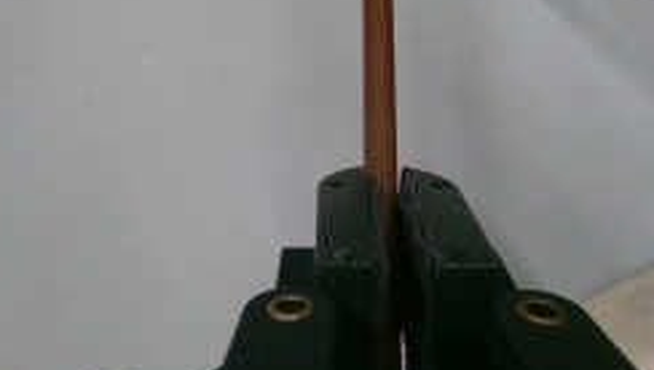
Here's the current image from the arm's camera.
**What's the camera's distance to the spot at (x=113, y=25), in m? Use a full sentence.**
The camera sees the spot at (x=113, y=25) at a depth of 0.193 m.

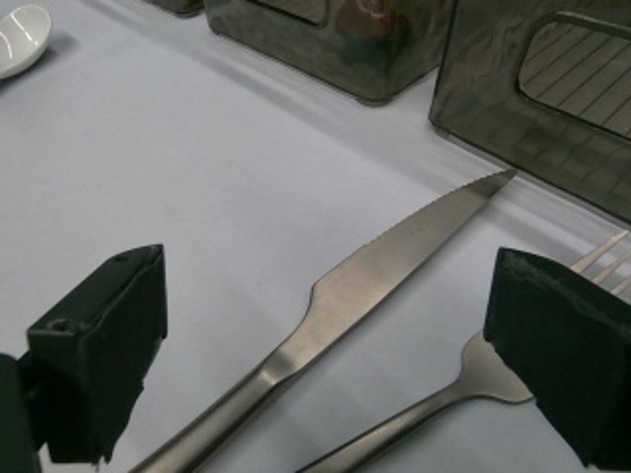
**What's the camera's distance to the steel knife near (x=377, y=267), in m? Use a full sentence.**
The camera sees the steel knife near (x=377, y=267) at a depth of 0.153 m.

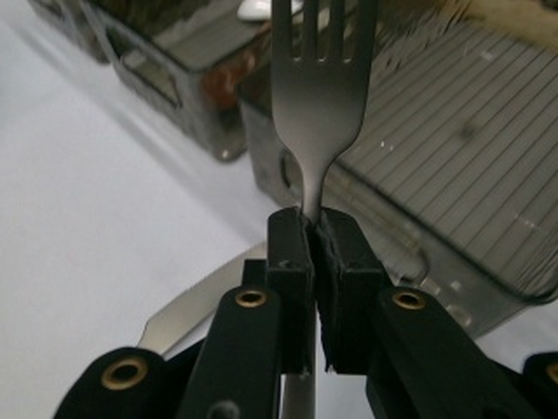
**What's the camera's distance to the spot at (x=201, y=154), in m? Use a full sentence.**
The camera sees the spot at (x=201, y=154) at a depth of 0.265 m.

